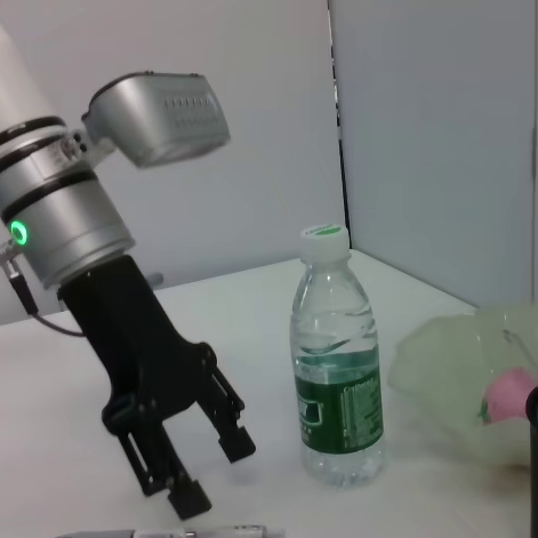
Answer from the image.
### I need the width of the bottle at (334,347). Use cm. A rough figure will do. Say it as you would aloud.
six centimetres

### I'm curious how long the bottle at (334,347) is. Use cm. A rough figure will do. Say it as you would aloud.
eighteen centimetres

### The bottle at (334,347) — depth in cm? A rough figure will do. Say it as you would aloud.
forty-five centimetres

